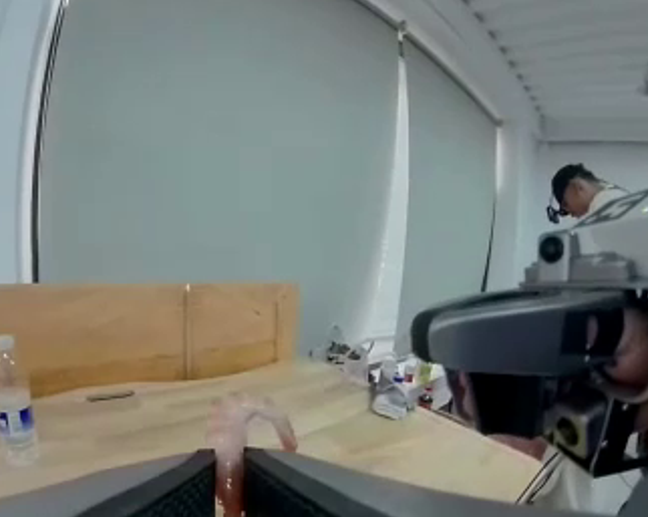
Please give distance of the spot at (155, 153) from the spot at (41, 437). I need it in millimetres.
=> 923 millimetres.
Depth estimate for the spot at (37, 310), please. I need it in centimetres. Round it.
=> 49 centimetres.
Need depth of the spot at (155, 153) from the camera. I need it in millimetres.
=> 926 millimetres.
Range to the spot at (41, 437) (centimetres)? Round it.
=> 34 centimetres.
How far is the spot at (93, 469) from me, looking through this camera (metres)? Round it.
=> 0.32 metres.
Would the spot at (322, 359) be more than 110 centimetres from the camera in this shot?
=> Yes.
